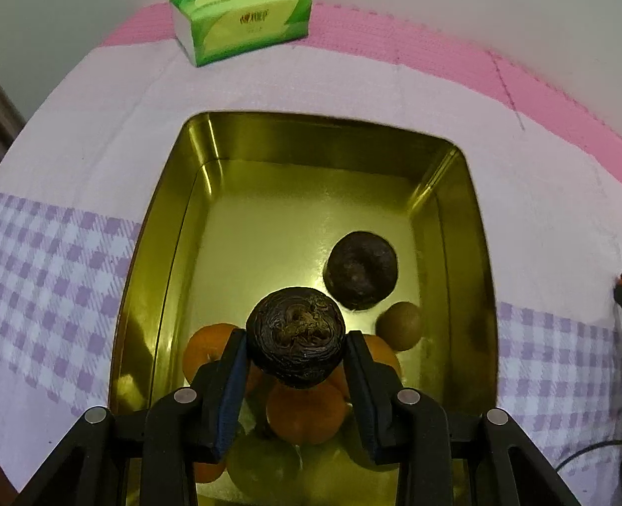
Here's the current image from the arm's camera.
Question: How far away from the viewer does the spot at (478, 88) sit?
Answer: 28.6 cm or so.

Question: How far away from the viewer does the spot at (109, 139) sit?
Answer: 21.2 cm or so.

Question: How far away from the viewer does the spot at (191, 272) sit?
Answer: 17.4 cm or so.

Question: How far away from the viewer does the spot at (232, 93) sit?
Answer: 24.1 cm or so.

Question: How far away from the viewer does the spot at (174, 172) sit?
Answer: 15.7 cm or so.

